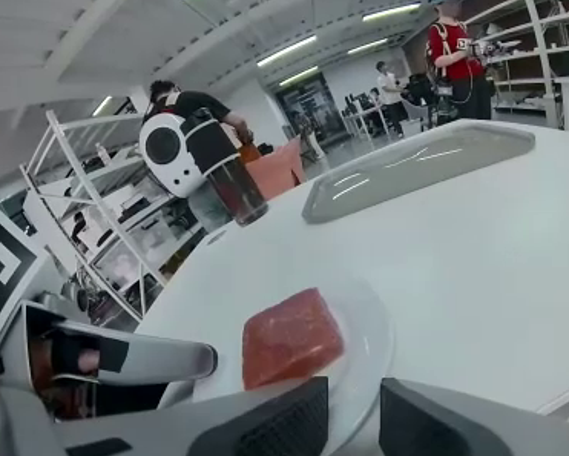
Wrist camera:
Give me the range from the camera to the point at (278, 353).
~12.8 cm
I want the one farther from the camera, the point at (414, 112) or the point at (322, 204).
the point at (414, 112)
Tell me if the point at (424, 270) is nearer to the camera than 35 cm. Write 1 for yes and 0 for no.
1
